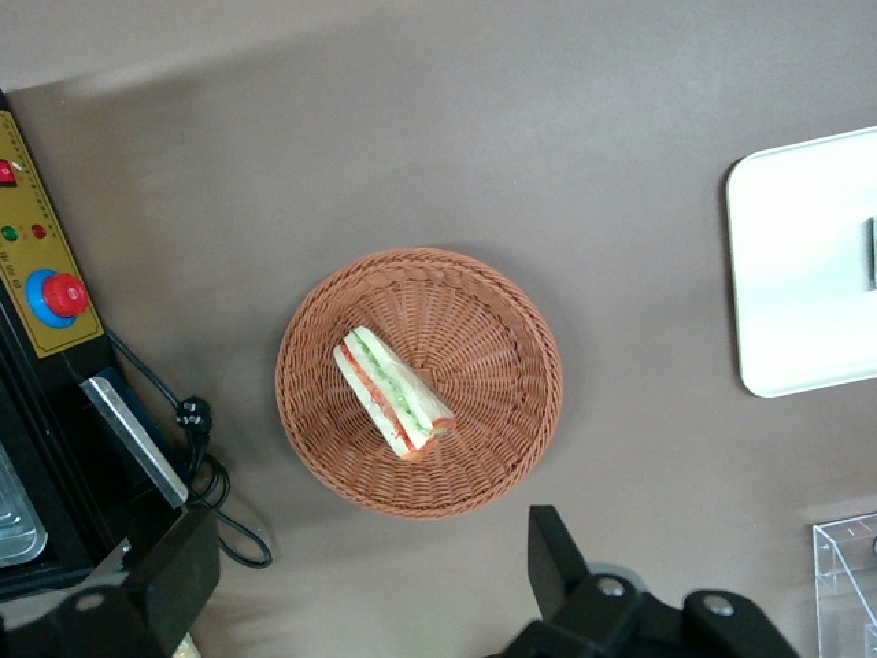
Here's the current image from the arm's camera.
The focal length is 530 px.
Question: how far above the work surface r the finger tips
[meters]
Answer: 0.420 m

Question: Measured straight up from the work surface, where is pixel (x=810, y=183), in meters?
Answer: 0.000 m

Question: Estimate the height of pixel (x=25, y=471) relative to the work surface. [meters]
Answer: 0.155 m

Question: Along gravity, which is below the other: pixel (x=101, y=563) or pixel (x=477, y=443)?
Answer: pixel (x=477, y=443)

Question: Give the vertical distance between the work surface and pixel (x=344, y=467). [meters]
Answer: 0.032 m

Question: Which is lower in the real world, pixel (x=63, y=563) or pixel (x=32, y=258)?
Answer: pixel (x=32, y=258)

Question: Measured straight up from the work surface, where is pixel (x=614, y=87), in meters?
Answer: 0.000 m

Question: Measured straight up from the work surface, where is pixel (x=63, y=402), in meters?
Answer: 0.110 m

